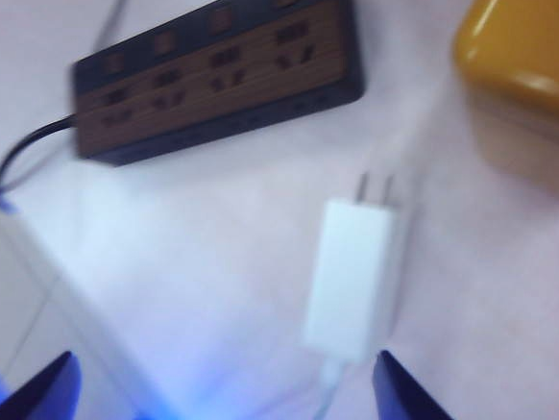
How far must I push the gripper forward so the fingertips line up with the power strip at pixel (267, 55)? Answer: Approx. 6.9 inches
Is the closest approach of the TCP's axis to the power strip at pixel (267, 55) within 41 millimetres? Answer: Yes
